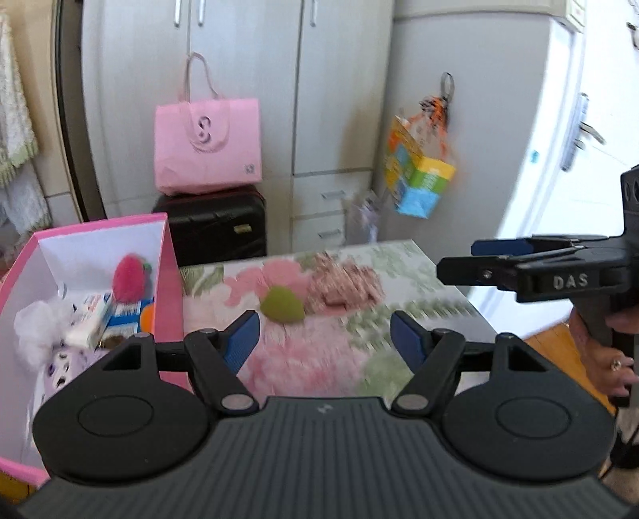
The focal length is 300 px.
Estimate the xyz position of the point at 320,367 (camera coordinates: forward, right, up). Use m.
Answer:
(0.302, -0.003, -0.129)

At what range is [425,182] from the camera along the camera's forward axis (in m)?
0.776

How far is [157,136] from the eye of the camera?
2.375 feet

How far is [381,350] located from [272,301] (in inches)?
5.41

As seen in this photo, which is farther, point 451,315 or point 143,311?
point 451,315

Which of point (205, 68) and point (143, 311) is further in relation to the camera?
point (205, 68)

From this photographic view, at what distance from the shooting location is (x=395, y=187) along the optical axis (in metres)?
0.892

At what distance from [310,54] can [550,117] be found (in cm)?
74.7

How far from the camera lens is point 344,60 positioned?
35.22 inches

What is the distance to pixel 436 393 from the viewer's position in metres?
0.065

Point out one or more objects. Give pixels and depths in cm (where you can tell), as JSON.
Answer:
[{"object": "green teardrop sponge", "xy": [281, 305], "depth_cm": 33.5}, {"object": "pink bag", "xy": [208, 144], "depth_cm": 77.9}, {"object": "pink plush strawberry", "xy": [129, 277], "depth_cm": 30.3}, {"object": "pink patterned folded cloth", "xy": [345, 286], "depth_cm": 34.3}, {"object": "pink box", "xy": [165, 255]}, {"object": "white mesh puff", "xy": [38, 325]}]

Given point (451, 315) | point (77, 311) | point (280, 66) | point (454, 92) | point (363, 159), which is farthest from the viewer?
point (363, 159)

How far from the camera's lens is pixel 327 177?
3.777 feet

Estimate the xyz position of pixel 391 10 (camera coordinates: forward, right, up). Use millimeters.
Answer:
(822, 254, 873)

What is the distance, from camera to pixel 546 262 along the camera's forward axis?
133 millimetres

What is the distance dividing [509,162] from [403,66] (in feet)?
1.923

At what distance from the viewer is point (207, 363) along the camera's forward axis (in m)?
0.079

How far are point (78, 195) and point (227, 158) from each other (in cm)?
45.3
